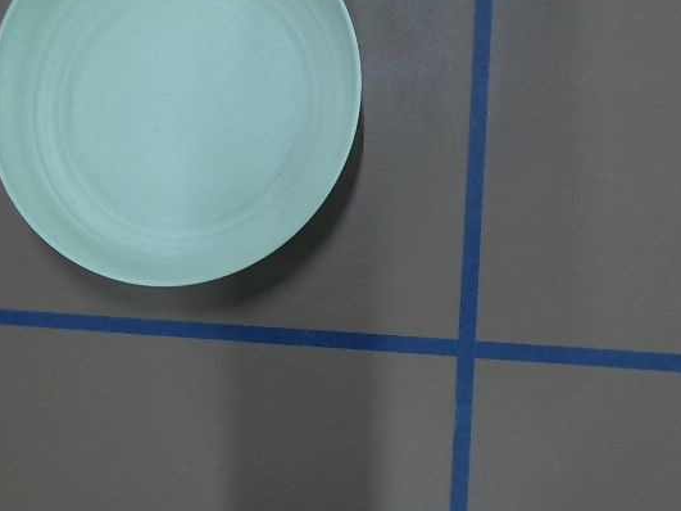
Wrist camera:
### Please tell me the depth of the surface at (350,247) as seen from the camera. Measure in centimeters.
36.0 cm.

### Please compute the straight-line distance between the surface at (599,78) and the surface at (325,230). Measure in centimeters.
18.5 cm

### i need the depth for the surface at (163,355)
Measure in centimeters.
I'd estimate 37.0 cm.

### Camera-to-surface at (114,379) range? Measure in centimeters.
37.3 cm, roughly.

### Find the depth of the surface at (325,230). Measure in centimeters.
It's about 36.2 cm away.

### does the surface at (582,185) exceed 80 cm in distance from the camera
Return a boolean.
False

